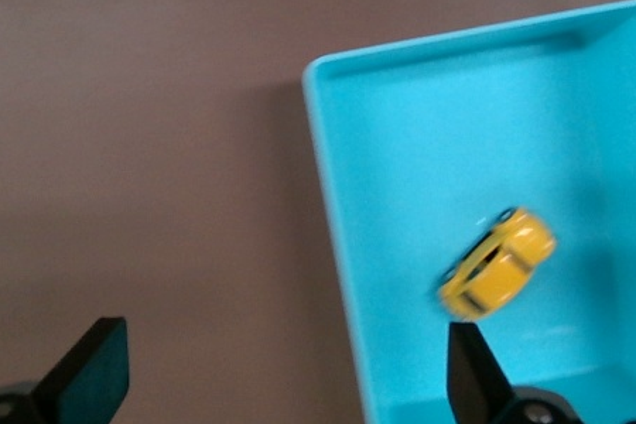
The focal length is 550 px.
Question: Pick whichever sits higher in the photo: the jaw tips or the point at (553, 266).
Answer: the point at (553, 266)

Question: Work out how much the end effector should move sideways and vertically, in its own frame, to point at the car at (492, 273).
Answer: right: 0.142 m; down: 0.080 m

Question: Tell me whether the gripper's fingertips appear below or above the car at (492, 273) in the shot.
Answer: below

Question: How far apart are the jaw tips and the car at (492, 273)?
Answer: 0.304 m

